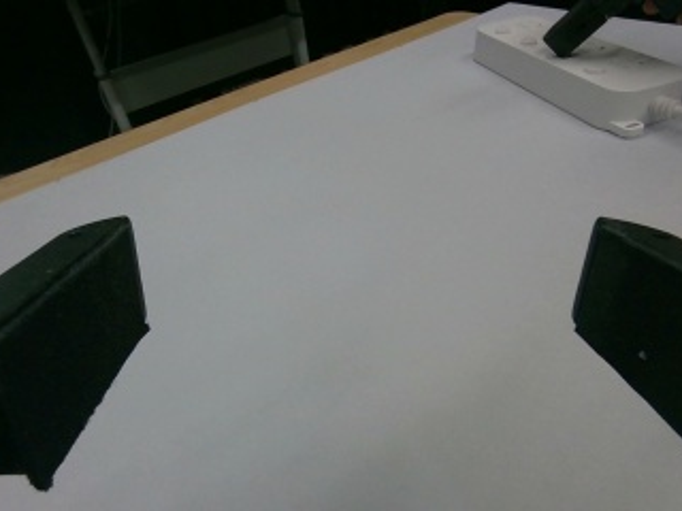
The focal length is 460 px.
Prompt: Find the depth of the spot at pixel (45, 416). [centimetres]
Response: 6 cm

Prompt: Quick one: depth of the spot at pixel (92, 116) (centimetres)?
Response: 161 cm

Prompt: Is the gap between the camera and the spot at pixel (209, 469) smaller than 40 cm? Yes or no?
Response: Yes

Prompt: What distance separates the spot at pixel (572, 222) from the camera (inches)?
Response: 11 in

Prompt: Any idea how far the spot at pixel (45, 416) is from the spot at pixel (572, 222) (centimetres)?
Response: 28 cm

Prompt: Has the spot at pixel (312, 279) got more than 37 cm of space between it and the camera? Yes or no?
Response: No

